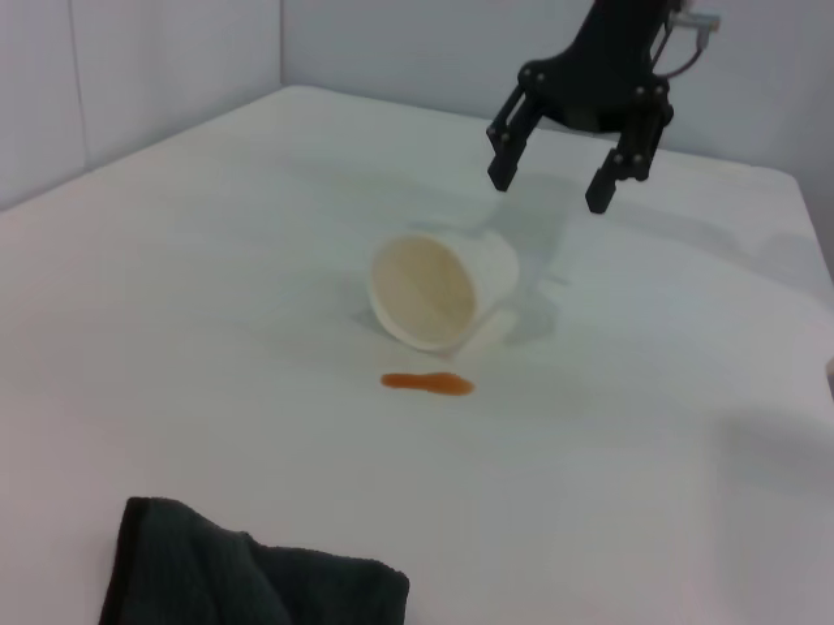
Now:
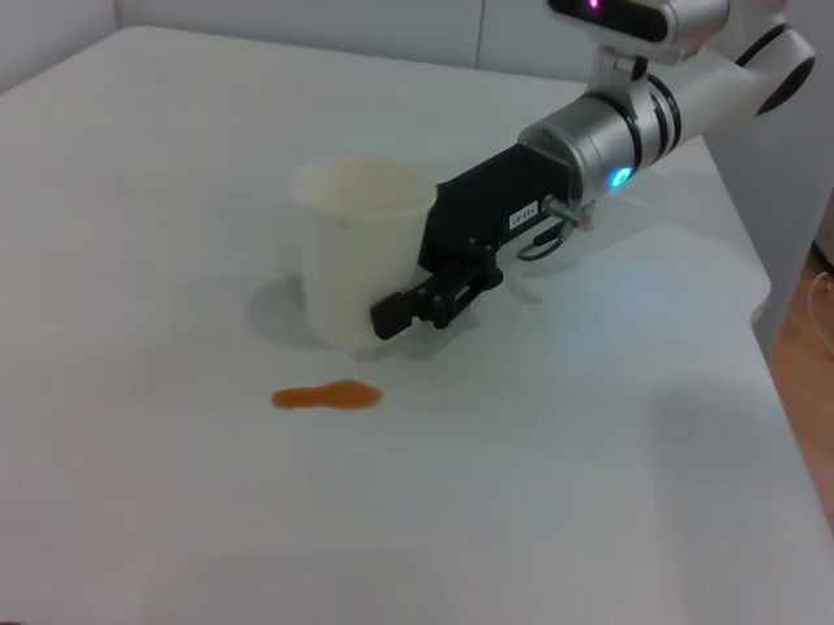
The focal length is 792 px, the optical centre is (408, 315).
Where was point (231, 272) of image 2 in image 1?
[357, 282]
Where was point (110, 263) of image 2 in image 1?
[261, 266]
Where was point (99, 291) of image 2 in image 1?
[251, 285]
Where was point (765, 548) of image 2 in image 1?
[801, 546]
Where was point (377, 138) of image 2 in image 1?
[494, 188]
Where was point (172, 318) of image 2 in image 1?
[307, 311]
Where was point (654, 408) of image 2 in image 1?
[718, 426]
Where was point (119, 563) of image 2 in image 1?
[252, 477]
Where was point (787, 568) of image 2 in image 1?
[819, 563]
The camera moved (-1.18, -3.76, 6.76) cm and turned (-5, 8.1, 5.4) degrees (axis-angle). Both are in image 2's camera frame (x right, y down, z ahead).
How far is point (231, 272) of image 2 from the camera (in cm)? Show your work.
Match in image 1: (357, 282)
Lens distortion: small
Without the rotation = (357, 282) rotated by (5, -8.1, -5.4) degrees = (236, 221)
Disparity in y = 221 − 272 = -51 px
Pixels from centre = 221 − 315 = -94 px
Depth = (focal length × move down − pixels from centre × move ahead) / disparity = (792 × (-3.76) − (-94) × 6.76) / (-51) = (-2977.92 − (-635.44)) / (-51) = -2342.48 / (-51) = 45.9 cm
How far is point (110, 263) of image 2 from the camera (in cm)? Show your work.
Match in image 1: (261, 266)
Lens distortion: small
Without the rotation = (261, 266) rotated by (5, -8.1, -5.4) degrees = (132, 213)
Disparity in y = 213 − 263 = -50 px
Pixels from centre = 213 − 315 = -102 px
Depth = (focal length × move down − pixels from centre × move ahead) / disparity = (792 × (-3.76) − (-102) × 6.76) / (-50) = (-2977.92 − (-689.52)) / (-50) = -2288.4 / (-50) = 45.8 cm
